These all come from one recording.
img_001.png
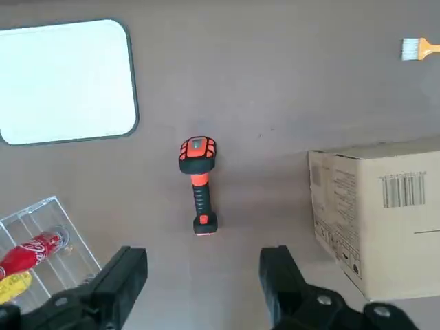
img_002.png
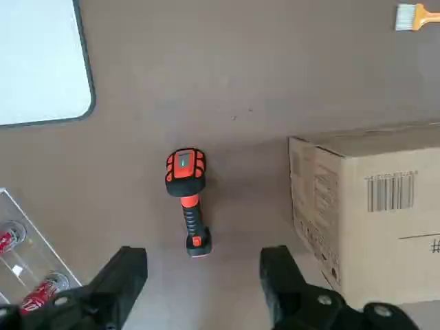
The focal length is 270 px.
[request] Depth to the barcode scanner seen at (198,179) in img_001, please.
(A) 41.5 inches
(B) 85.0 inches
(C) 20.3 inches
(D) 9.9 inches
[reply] C
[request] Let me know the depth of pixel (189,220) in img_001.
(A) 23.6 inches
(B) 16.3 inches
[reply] A
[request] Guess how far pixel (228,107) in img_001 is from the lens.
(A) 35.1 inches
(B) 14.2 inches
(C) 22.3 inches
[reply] C
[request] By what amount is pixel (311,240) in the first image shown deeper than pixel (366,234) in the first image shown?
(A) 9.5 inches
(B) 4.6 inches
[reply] A
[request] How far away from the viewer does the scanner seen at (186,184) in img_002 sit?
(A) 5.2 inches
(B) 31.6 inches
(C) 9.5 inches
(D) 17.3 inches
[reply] D
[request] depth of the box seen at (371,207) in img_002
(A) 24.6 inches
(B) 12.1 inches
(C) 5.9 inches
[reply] B
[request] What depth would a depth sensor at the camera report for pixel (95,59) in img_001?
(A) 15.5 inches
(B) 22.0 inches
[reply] B
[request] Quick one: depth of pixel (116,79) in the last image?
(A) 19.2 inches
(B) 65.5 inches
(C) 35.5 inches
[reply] A
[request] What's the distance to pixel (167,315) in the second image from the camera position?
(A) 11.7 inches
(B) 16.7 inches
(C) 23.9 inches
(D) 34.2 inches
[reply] C
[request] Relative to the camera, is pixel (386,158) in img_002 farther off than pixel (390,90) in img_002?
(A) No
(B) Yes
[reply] A
